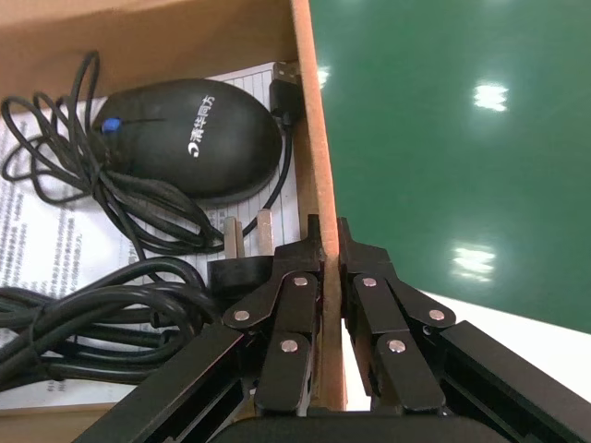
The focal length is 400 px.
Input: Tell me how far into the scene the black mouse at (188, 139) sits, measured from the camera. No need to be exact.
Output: 0.19 meters
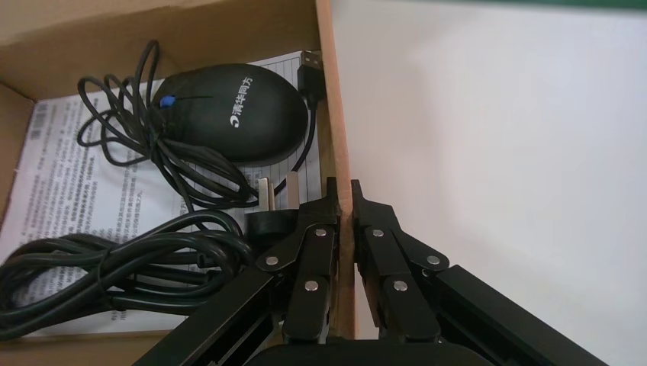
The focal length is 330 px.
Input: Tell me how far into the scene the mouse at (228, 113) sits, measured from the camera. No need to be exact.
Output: 0.18 meters
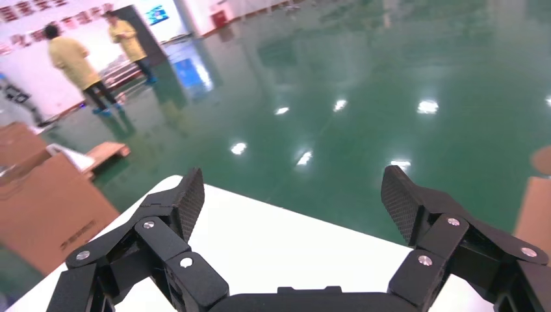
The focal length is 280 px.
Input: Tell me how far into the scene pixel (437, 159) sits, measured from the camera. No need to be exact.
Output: 1.61 meters
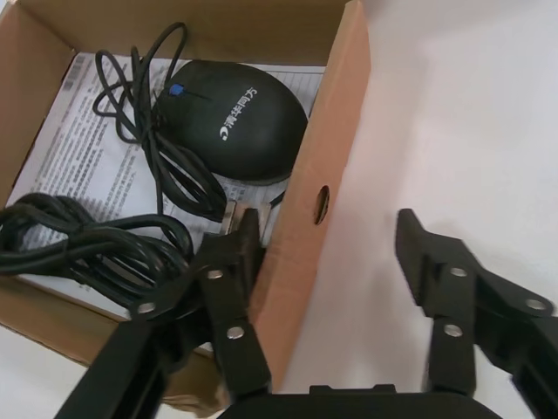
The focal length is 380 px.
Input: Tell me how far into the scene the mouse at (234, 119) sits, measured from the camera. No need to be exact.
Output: 0.19 meters
